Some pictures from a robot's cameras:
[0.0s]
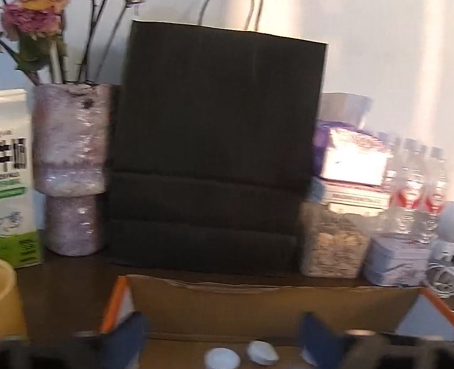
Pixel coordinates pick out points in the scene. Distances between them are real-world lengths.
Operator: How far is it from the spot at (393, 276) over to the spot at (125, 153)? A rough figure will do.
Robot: 431 mm
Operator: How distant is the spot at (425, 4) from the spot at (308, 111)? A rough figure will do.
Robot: 400 mm
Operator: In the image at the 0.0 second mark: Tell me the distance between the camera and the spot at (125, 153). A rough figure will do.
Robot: 419 mm
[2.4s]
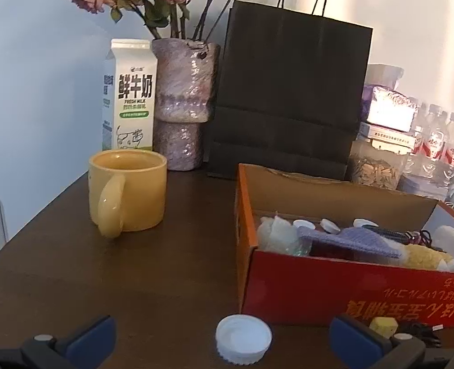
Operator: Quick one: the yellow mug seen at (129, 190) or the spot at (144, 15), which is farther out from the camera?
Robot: the spot at (144, 15)
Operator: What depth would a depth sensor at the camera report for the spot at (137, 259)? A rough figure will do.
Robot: 334 mm
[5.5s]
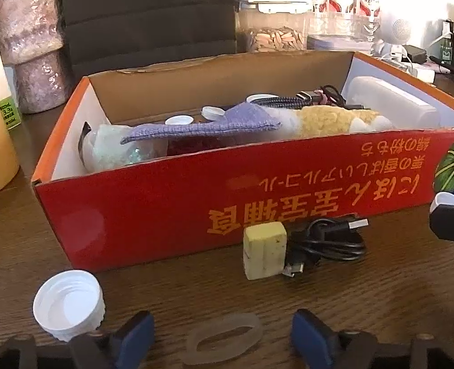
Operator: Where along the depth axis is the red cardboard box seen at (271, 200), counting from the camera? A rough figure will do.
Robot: 193 mm
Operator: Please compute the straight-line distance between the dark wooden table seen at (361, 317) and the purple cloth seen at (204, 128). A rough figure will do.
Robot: 140 mm
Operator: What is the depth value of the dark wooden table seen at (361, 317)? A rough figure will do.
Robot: 160 mm
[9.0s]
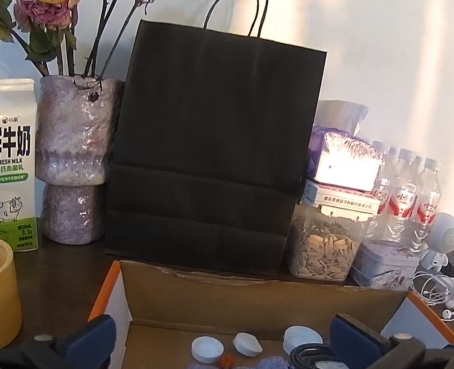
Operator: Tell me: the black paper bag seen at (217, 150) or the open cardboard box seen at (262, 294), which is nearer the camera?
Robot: the open cardboard box
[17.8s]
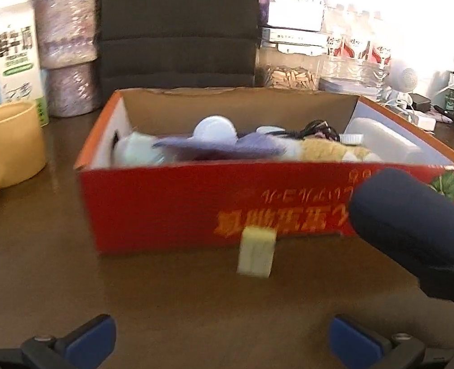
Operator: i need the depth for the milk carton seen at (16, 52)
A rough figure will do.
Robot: 421 mm
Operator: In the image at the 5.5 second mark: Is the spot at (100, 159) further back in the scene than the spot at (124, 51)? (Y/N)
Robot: N
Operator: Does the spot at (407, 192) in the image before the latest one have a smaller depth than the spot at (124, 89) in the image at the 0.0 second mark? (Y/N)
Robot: N
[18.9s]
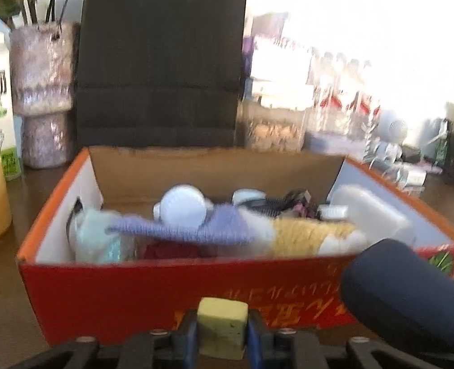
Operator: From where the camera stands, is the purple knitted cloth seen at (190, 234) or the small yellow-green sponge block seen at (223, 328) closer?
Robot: the small yellow-green sponge block
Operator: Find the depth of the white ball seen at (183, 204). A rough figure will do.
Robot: 288 mm
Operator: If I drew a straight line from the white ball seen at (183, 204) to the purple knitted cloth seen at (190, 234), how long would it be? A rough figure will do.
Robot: 76 mm
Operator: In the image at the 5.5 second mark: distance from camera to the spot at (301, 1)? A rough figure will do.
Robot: 450 mm
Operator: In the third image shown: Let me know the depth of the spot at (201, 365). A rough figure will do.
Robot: 143 mm
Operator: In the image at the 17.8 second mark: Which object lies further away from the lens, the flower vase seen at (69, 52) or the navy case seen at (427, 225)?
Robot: the flower vase
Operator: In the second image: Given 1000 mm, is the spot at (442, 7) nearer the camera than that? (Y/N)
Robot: Y
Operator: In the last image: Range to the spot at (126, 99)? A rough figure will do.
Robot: 502 mm
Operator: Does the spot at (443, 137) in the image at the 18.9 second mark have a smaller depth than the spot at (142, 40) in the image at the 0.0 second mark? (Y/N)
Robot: N
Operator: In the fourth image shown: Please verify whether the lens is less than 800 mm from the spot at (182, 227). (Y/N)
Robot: Y
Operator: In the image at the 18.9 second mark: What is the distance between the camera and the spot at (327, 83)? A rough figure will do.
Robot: 632 mm
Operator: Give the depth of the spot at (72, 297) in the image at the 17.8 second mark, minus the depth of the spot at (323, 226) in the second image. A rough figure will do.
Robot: -248 mm
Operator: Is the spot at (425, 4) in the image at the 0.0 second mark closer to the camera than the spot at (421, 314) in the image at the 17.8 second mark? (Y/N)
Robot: N
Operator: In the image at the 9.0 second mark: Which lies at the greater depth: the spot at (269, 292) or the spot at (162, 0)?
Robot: the spot at (162, 0)
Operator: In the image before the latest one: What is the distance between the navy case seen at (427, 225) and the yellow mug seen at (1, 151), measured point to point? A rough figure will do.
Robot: 376 mm
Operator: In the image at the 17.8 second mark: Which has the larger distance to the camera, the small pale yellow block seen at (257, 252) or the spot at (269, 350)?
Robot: the small pale yellow block seen at (257, 252)
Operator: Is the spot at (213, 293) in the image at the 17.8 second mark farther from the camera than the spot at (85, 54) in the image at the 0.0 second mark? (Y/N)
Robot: N
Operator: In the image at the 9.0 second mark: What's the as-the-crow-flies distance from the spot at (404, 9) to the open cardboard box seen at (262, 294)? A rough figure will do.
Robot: 583 mm
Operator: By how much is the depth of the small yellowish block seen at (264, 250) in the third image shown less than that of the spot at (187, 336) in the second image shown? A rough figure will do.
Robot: 66 mm
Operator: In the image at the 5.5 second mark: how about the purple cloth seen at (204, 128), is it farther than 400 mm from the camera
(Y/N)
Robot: N
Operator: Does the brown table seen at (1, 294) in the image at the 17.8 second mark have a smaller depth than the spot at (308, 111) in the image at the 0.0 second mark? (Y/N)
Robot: Y
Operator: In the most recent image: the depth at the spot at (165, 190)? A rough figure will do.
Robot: 398 mm
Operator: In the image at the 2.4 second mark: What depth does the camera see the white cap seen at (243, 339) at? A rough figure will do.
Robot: 224 mm
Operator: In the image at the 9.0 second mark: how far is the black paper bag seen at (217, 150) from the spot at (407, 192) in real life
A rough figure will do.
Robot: 366 mm
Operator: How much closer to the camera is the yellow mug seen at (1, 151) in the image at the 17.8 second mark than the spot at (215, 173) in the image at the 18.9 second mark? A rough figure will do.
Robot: 106 mm
